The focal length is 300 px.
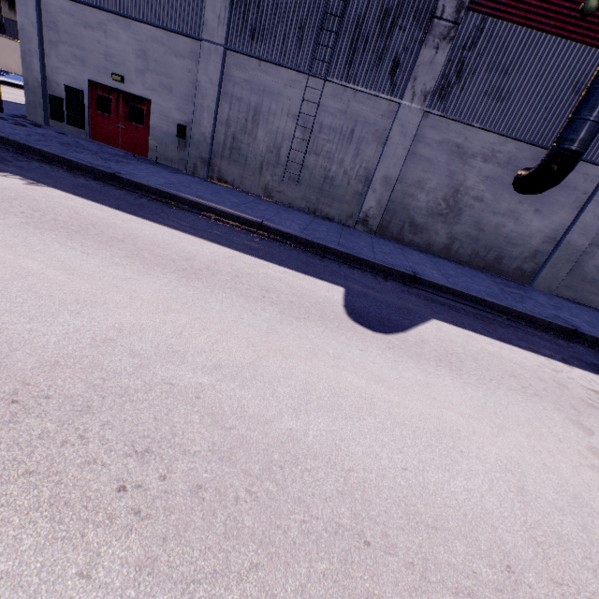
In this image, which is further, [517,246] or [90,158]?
[517,246]

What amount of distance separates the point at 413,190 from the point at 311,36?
6879 millimetres

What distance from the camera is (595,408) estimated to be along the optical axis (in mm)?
5508

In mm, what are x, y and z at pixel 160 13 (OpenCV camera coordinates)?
(-5380, -11068, 11594)

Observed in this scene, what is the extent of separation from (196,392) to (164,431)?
0.55m

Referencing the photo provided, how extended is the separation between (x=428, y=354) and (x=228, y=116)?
40.7 ft

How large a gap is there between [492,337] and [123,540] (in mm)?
7813

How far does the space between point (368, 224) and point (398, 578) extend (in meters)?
12.3

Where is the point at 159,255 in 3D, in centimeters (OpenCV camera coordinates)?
(-277, -88, 594)

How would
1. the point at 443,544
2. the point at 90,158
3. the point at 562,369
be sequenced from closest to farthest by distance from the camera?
the point at 443,544 < the point at 562,369 < the point at 90,158

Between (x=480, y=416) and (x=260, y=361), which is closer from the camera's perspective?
(x=260, y=361)

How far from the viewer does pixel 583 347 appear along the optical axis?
8492 millimetres

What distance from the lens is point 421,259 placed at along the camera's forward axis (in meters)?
11.5

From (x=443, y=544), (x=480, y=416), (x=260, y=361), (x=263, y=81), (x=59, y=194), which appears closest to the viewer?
(x=443, y=544)

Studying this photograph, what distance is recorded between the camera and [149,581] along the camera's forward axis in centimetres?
186

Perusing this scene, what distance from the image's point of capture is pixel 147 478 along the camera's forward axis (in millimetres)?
2359

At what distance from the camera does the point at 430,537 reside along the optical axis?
258 centimetres

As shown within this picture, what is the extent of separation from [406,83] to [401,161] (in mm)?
2632

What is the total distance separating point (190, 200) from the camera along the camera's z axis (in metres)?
9.47

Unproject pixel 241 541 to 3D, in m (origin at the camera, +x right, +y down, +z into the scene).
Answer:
(-0.42, 1.76, 2.17)

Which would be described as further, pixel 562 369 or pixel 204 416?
pixel 562 369

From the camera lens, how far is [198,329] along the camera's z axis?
4.20m

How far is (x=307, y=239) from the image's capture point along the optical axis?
9289mm
